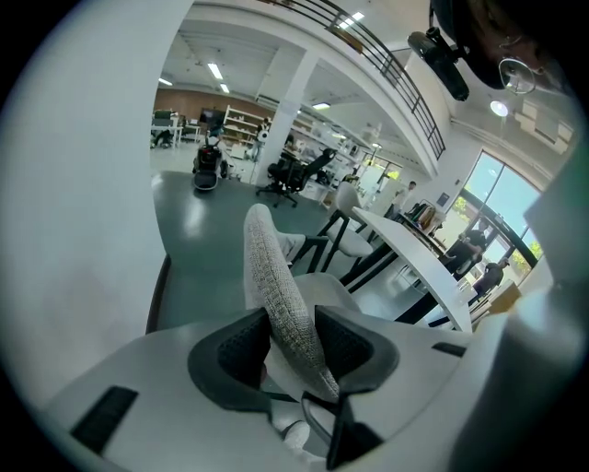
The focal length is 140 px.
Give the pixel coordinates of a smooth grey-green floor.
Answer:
(198, 239)

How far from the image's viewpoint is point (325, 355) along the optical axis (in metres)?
0.084

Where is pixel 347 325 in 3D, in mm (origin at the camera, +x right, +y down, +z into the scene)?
(29, 50, 68)

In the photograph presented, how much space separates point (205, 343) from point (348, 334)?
0.075m

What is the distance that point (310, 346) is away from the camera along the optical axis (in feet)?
0.268

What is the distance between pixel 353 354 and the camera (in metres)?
0.060

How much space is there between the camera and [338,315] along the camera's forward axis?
0.082 meters

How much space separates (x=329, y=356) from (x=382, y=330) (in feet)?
0.163

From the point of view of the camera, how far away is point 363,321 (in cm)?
6.9

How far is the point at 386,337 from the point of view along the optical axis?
50 mm

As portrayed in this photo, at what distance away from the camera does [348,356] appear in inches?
2.53

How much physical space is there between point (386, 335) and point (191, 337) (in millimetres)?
99

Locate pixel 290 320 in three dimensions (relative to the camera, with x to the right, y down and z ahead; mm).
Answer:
(-3, 59, 89)

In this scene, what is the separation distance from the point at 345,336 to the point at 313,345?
0.097 feet

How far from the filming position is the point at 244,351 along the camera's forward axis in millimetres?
70

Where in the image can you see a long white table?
(414, 258)
